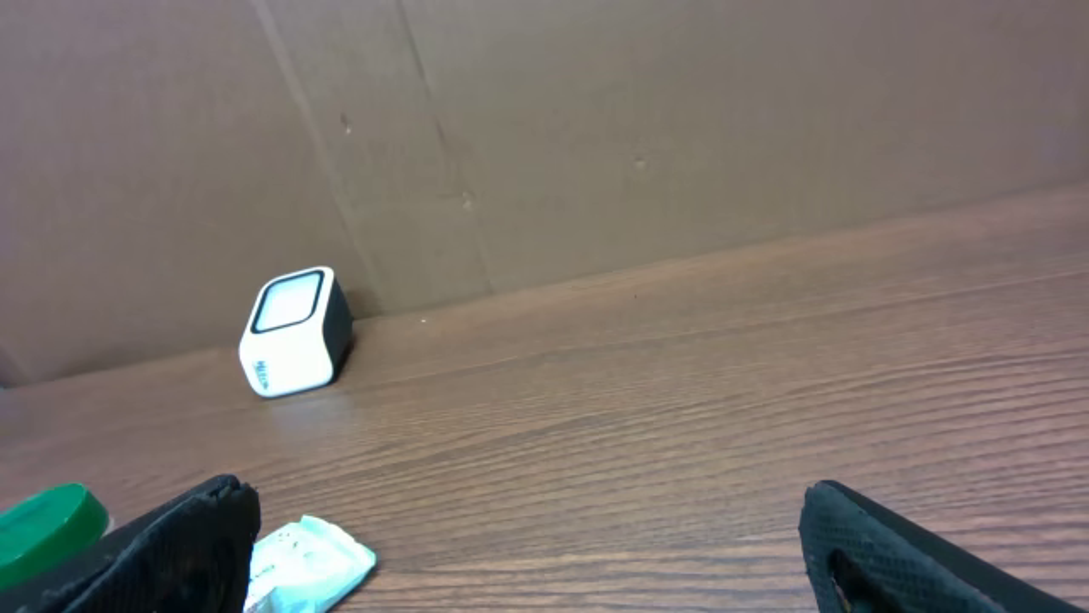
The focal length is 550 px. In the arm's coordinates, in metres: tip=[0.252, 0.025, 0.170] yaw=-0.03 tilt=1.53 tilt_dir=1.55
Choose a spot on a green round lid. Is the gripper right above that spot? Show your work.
Green round lid: at (55, 525)
Spot straight below the gripper: below the image
Error right in the image ≈ -0.312 m
Error up in the image ≈ 0.149 m
Image right, in the arm's axes = (cos(yaw), sin(yaw)) = (cos(-0.03), sin(-0.03)) = (1.000, -0.030)
Image up, in the arm's axes = (-sin(yaw), cos(yaw)) = (0.030, 1.000)
Move = error right * image right + error up * image up = -0.312 * (1.000, -0.030) + 0.149 * (0.030, 1.000) = (-0.308, 0.158) m
Goal = tip + move = (0.252, 0.025) + (-0.308, 0.158) = (-0.056, 0.183) m
Distance to move = sqrt((-0.308)^2 + 0.158^2) = 0.346 m
Lined up (within 0.02 m)? 0.346 >= 0.02, so no
